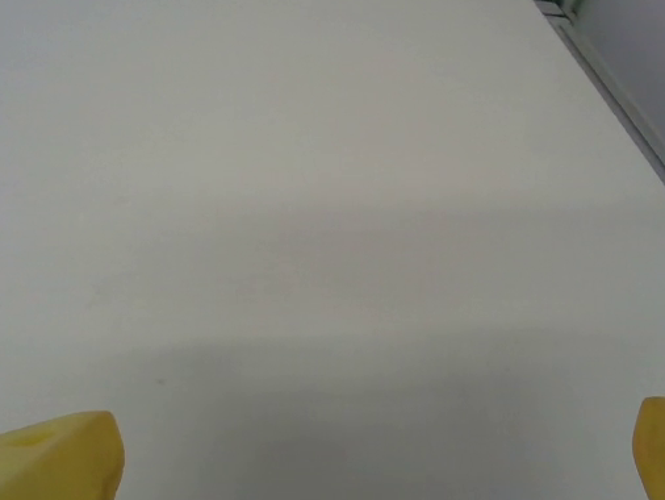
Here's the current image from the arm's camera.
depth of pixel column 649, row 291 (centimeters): 23
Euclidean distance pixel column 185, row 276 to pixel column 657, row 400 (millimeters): 168
